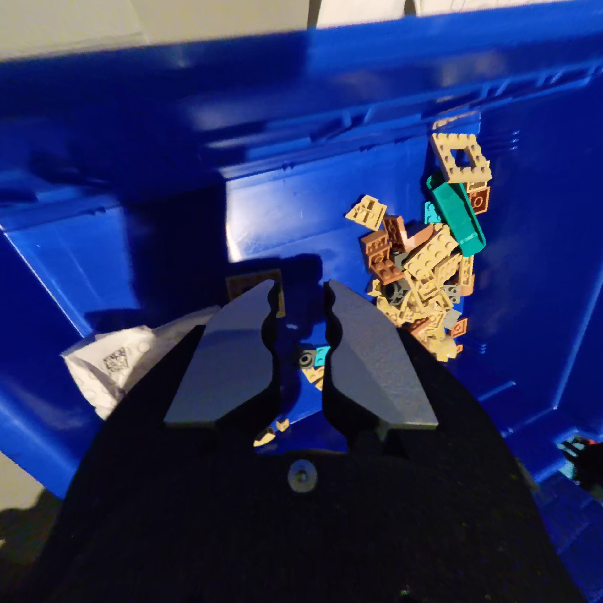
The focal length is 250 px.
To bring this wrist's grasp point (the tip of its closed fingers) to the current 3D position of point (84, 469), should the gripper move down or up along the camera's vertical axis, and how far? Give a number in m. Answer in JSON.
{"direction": "down", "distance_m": 0.045}

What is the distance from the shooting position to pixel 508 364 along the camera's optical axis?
7.95 inches

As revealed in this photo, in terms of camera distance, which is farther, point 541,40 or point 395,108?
point 395,108

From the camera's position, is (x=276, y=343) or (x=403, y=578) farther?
(x=276, y=343)

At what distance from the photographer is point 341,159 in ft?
0.467

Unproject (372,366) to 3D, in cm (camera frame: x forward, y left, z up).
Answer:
(7.9, -2.2, -2.0)

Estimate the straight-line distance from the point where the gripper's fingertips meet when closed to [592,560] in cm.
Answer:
40.8

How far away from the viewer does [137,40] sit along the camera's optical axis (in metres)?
0.101

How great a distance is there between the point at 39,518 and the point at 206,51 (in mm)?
279

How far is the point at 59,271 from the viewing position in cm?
12.0

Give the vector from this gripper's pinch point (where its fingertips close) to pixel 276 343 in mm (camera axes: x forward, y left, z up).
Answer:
(30, 17, -38)

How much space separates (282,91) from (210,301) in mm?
121

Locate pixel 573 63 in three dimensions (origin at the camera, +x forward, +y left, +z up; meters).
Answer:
(0.076, -0.082, 0.071)

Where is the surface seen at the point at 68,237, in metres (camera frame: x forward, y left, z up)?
(0.117, 0.107, 0.030)

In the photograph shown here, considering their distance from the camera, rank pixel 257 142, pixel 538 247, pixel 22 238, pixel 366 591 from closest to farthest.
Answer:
pixel 366 591, pixel 257 142, pixel 22 238, pixel 538 247

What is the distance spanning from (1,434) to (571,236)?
11.00 inches

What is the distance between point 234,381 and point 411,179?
0.525ft

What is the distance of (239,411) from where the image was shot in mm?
65

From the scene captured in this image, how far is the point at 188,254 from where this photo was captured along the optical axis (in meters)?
0.136

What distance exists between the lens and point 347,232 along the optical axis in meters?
0.161

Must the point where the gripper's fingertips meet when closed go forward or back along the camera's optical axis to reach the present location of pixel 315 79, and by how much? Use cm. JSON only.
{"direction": "back", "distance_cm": 10.0}

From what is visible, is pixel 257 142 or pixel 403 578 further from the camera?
pixel 257 142

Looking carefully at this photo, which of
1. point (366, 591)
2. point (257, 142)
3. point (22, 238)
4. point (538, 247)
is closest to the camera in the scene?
point (366, 591)

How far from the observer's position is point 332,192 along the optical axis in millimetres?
148

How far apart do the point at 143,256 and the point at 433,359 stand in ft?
0.454

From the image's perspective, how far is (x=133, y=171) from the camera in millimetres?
68
